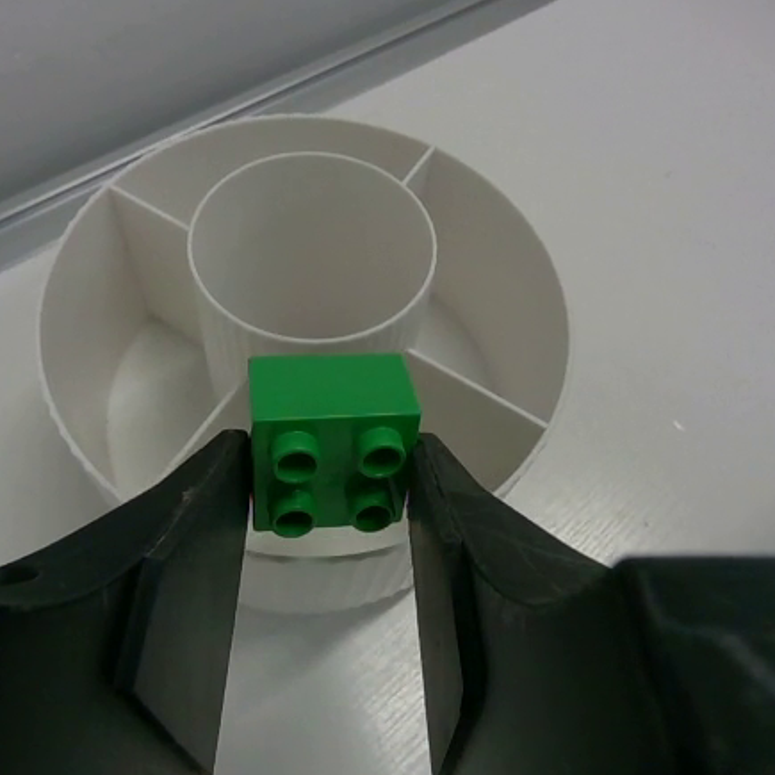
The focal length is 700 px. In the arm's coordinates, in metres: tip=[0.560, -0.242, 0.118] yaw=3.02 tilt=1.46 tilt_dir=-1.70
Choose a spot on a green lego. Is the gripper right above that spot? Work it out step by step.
Green lego: at (335, 414)
Spot straight below the gripper: (326, 449)
Gap right in the image: about 0.001 m
Gap up in the image: about -0.004 m
Image right, in the arm's axes = (cos(yaw), sin(yaw)) = (cos(3.02), sin(3.02)) = (-0.993, 0.121)
Image up, in the arm's axes = (-sin(yaw), cos(yaw)) = (-0.121, -0.993)
Move = gap right * image right + gap up * image up = 0.001 * (-0.993, 0.121) + (-0.004) * (-0.121, -0.993) = (-0.001, 0.004) m
Target = tip + move = (0.560, -0.242) + (-0.001, 0.004) = (0.559, -0.238) m
Distance to move = sqrt((-0.001)^2 + 0.004^2) = 0.004 m
Lined up (within 0.02 m)? 0.004 < 0.02, so yes
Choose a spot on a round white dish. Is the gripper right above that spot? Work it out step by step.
Round white dish: at (528, 293)
Spot straight below the gripper: (326, 449)
Gap right in the image: about 0.060 m
Gap up in the image: about 0.067 m
Image right, in the arm's axes = (cos(yaw), sin(yaw)) = (cos(3.02), sin(3.02)) = (-0.993, 0.121)
Image up, in the arm's axes = (-sin(yaw), cos(yaw)) = (-0.121, -0.993)
Move = gap right * image right + gap up * image up = 0.060 * (-0.993, 0.121) + 0.067 * (-0.121, -0.993) = (-0.068, -0.059) m
Target = tip + move = (0.560, -0.242) + (-0.068, -0.059) = (0.492, -0.301) m
Distance to move = sqrt((-0.068)^2 + (-0.059)^2) = 0.090 m
Lined up (within 0.02 m)? 0.090 >= 0.02, so no
